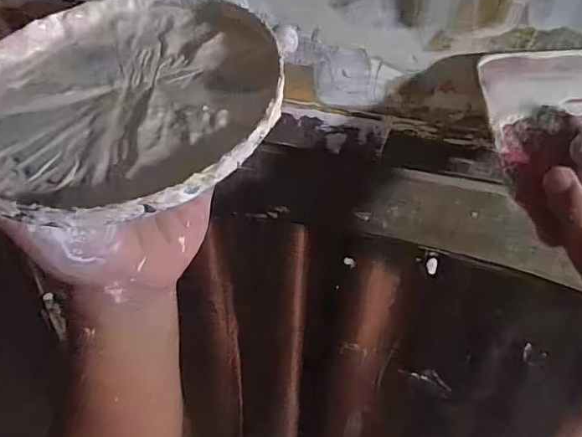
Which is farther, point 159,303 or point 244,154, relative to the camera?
point 159,303

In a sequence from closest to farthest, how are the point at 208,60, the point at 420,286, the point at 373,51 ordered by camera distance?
1. the point at 208,60
2. the point at 373,51
3. the point at 420,286

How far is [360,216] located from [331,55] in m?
0.139

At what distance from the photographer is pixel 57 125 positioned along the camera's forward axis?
21.4 cm

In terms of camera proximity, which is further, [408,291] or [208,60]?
[408,291]

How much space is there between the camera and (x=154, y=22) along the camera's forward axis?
264 millimetres

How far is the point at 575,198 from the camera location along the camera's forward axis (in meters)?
0.238

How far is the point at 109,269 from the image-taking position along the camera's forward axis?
242 millimetres

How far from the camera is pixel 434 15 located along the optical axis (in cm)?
27.4

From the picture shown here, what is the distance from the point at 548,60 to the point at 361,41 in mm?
104

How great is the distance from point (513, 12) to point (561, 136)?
72mm

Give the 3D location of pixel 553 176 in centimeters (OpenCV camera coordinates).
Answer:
(13.1, -2.1, 24.6)

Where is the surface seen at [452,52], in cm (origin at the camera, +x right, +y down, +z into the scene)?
(9.5, -9.8, 28.4)

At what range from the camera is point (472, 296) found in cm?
136.2

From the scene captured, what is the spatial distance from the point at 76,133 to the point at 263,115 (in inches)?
3.33

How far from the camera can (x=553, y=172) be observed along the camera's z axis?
24.6 cm

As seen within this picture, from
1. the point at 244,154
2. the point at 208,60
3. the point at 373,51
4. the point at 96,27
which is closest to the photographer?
the point at 244,154

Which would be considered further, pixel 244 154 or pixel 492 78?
pixel 492 78

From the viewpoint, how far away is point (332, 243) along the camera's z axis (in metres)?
1.304

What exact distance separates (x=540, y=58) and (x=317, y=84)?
130 mm

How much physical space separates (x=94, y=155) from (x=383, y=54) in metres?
0.183

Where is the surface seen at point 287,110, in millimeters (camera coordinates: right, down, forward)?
(-3, -76, 339)

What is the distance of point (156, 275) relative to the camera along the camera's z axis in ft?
0.857
